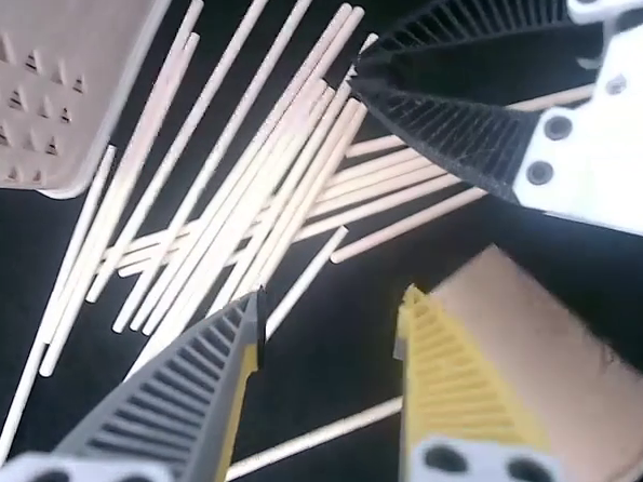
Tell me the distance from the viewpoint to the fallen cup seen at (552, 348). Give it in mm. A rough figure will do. 232 mm
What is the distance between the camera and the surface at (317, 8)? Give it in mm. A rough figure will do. 253 mm
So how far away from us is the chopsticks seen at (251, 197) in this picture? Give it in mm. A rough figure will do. 255 mm
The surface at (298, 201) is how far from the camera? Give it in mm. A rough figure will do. 252 mm
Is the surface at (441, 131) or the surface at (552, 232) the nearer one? the surface at (441, 131)
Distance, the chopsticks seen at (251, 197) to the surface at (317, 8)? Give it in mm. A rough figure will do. 103 mm
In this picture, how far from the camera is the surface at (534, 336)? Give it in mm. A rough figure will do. 234 mm
